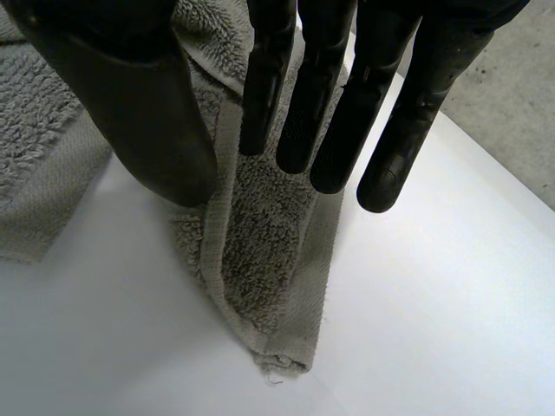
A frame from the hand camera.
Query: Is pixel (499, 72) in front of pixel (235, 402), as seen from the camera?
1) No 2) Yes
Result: 1
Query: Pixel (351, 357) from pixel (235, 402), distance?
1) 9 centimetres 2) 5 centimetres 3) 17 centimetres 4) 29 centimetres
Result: 1
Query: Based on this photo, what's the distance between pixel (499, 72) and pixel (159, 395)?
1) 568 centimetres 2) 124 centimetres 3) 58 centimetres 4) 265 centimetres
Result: 3
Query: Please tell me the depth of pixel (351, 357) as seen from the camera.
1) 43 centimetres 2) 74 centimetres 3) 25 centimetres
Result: 3
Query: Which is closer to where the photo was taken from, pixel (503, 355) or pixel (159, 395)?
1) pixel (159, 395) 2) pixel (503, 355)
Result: 1
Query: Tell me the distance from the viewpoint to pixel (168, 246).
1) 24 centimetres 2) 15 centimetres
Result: 1
